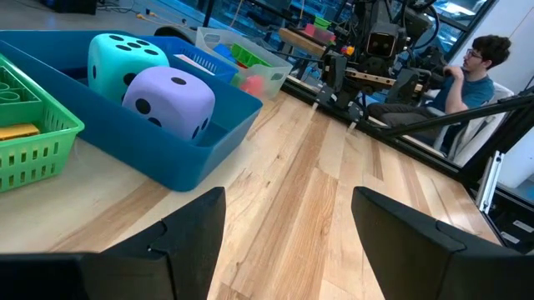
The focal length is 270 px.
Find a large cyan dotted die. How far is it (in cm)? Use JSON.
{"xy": [123, 54], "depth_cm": 30.9}
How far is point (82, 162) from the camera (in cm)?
26.4
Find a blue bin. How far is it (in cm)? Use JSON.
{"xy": [173, 45], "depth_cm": 52.7}
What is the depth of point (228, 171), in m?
0.34
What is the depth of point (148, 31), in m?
3.51
